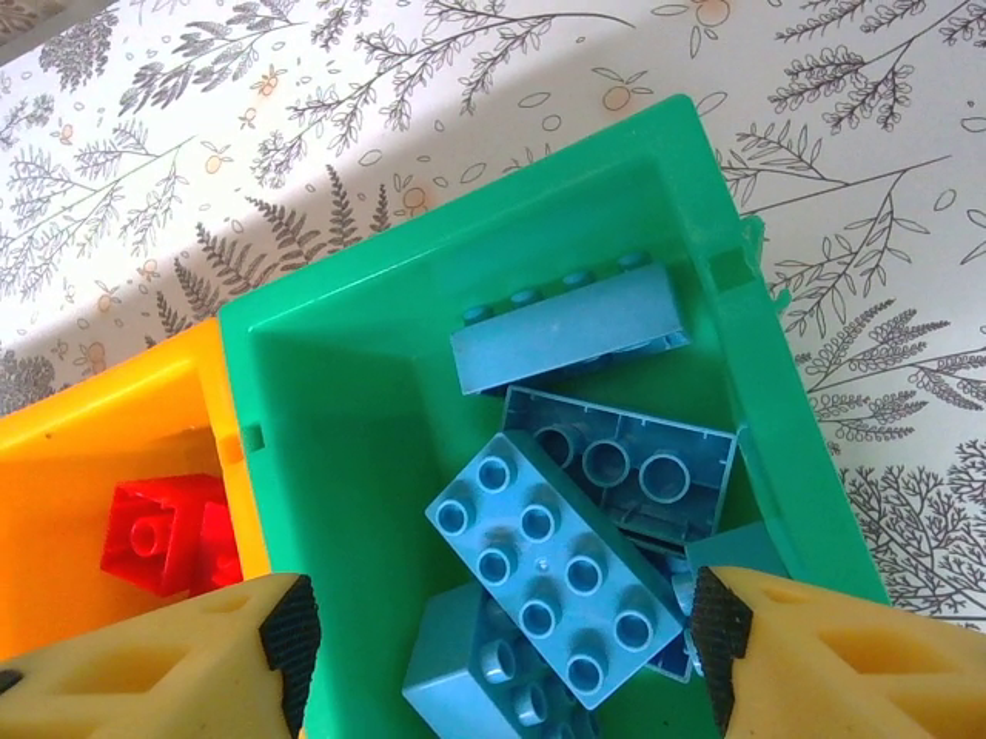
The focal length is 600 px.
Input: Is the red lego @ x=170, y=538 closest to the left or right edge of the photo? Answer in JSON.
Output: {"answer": "left"}
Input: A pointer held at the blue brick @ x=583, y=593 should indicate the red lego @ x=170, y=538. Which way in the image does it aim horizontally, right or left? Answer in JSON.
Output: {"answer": "left"}
